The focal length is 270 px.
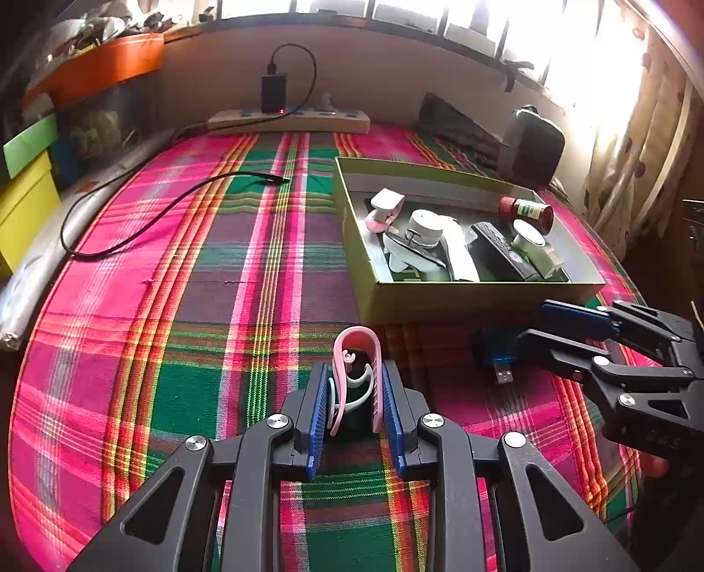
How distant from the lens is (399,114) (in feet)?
1.42

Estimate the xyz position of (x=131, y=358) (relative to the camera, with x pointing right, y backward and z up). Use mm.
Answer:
(-122, -111, -33)

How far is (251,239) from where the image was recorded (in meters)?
0.18

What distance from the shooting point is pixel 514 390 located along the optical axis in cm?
13.4

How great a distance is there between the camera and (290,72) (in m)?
0.35

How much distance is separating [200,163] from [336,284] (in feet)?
0.79

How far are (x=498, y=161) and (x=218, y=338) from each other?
0.46 metres

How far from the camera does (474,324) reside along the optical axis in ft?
0.53

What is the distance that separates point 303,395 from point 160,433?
0.08m

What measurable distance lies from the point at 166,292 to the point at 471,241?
9.25 inches

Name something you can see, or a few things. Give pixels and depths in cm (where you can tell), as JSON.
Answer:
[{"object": "power strip", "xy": [290, 118], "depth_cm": 33.2}, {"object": "green box", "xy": [440, 303], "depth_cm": 13.9}, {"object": "black cable", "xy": [159, 216]}, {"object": "pink hair clip", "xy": [357, 352], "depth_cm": 12.5}]

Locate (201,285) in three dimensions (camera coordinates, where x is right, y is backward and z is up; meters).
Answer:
(-0.093, -0.150, 0.009)

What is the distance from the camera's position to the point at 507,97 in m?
0.39

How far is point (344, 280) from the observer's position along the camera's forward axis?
16.7cm

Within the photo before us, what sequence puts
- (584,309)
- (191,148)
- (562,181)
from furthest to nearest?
(562,181) > (191,148) > (584,309)

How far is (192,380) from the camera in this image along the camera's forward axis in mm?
114

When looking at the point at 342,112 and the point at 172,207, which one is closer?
the point at 172,207

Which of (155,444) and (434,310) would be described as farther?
(434,310)
